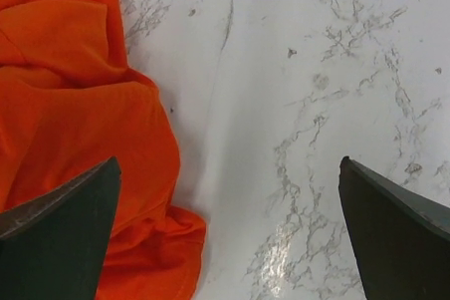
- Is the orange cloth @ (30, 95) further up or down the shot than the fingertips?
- up
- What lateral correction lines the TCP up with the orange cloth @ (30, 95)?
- 88 mm left
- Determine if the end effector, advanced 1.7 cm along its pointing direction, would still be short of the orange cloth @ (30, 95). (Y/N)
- Y
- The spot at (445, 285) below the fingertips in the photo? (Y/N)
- Y
